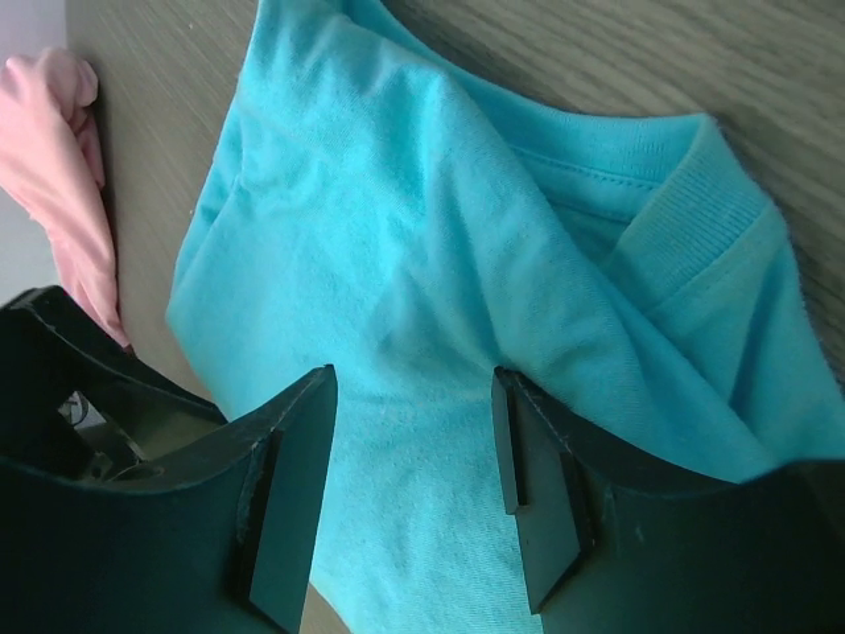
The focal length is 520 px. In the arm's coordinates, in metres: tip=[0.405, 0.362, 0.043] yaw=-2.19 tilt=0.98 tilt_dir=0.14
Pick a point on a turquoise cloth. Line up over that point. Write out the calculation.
Turquoise cloth: at (415, 227)
Going straight down, the gripper lands at: (432, 373)
Error right in the image: about -0.006 m
Error up in the image: about 0.043 m
Image right, in the arm's axes = (cos(yaw), sin(yaw)) = (cos(-2.19), sin(-2.19)) = (-0.580, -0.814)
Image up, in the arm's axes = (-sin(yaw), cos(yaw)) = (0.814, -0.580)
Move = error right * image right + error up * image up = -0.006 * (-0.580, -0.814) + 0.043 * (0.814, -0.580) = (0.038, -0.020) m
New position = tip + move = (0.405, 0.362) + (0.038, -0.020) = (0.443, 0.342) m
Distance to move = sqrt(0.038^2 + (-0.020)^2) = 0.043 m
Already lined up (within 0.02 m)? 0.043 >= 0.02, so no
